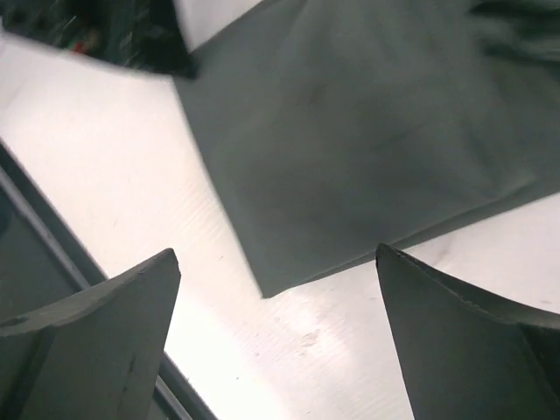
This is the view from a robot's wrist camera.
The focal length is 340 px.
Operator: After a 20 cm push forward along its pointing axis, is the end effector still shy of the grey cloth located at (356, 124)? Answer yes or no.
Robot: No.
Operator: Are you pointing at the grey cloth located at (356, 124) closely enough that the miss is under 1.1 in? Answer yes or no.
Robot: No.
